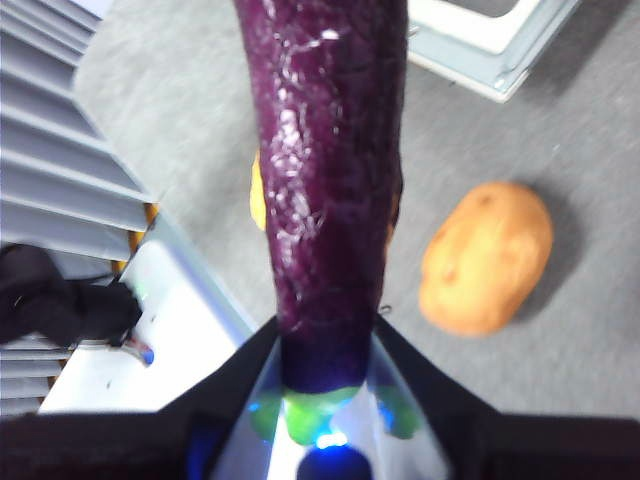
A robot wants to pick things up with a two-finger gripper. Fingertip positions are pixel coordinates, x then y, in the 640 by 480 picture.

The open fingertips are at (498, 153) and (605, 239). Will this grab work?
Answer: No

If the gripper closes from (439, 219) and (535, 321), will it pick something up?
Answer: Yes

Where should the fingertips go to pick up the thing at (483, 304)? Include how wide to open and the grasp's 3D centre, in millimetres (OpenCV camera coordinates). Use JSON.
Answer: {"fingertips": [[431, 228], [554, 297]], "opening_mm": 83, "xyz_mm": [96, 13, 273]}

